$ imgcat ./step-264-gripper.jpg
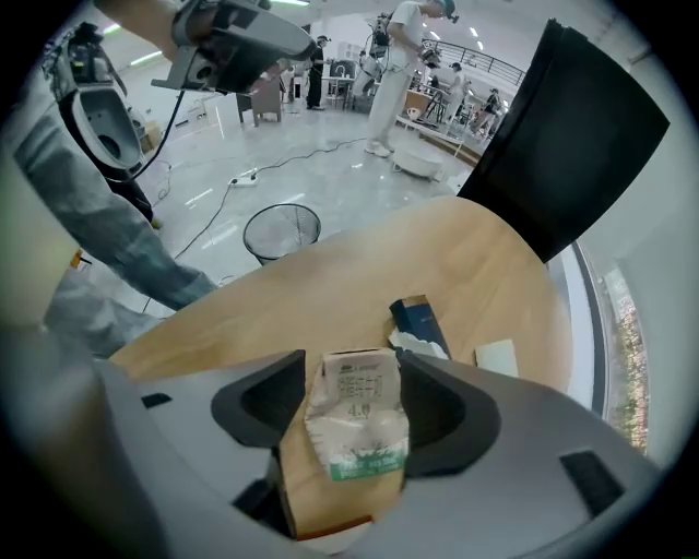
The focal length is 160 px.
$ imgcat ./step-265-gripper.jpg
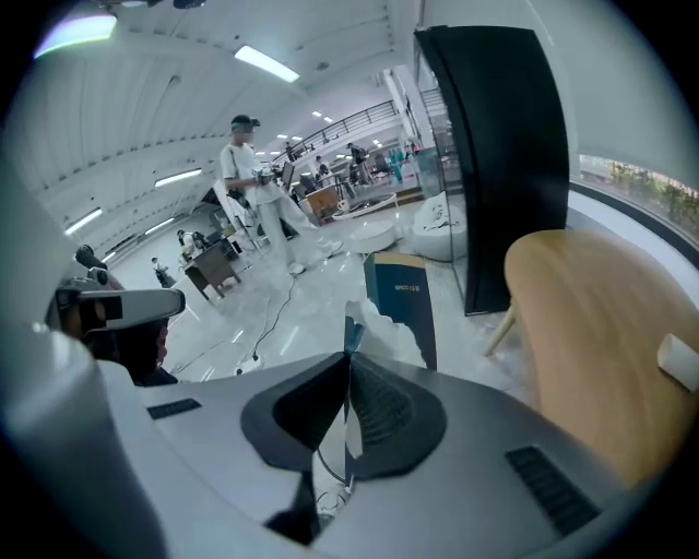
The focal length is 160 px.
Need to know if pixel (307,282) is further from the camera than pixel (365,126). No.
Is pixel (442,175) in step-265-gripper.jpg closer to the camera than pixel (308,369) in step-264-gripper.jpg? No.
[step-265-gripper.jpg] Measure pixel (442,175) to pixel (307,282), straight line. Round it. 135cm.
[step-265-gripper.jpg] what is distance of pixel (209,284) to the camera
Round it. 255cm.
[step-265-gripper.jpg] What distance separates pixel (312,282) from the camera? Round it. 152cm.
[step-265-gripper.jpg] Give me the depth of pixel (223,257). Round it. 230cm.
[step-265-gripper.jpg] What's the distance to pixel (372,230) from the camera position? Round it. 147cm.
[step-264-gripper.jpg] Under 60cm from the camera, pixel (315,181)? No.
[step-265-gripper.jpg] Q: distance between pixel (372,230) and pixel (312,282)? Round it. 73cm.
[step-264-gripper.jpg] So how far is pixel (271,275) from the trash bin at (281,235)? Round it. 43cm.
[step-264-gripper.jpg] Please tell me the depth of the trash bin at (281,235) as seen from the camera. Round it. 56cm.
